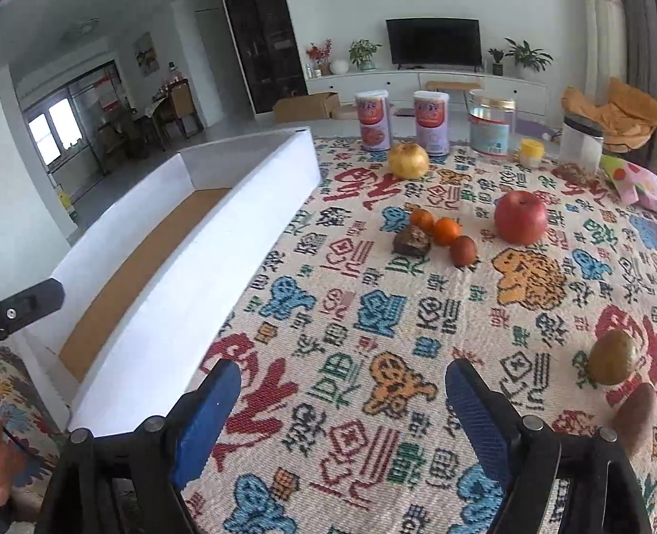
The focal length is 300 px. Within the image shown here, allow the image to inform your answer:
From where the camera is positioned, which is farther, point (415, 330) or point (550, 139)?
point (550, 139)

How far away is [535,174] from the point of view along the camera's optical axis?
404 millimetres

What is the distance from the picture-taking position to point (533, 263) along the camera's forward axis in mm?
270

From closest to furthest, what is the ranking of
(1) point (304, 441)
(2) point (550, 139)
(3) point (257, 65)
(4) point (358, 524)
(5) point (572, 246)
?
(4) point (358, 524), (1) point (304, 441), (5) point (572, 246), (2) point (550, 139), (3) point (257, 65)

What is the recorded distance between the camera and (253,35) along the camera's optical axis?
2.44 metres

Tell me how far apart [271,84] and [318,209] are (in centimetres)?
318.2

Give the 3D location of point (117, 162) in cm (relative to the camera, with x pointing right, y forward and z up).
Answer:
(-341.1, 367.7, 173.1)

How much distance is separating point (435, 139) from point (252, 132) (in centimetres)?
282.0

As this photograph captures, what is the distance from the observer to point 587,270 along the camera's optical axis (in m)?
0.24

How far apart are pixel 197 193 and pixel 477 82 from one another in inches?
100.62

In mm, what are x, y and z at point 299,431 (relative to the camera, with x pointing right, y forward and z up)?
(-24, 202, -126)

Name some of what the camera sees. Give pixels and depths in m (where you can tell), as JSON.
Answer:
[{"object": "small yellow cup", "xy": [531, 152], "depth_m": 0.399}, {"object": "red apple", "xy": [521, 218], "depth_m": 0.265}, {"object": "dark fruit", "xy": [410, 241], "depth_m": 0.301}, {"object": "lidded container", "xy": [579, 143]}, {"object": "green-brown fruit", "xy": [613, 358]}, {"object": "pink bag", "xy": [644, 187]}]

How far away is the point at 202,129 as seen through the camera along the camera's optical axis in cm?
370.9

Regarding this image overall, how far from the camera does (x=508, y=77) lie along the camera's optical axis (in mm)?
1822

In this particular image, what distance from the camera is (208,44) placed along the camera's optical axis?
316.8 centimetres

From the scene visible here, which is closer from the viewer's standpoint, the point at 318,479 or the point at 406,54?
the point at 318,479

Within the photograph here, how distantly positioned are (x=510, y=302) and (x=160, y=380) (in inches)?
13.05

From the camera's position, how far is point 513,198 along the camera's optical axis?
10.93 inches
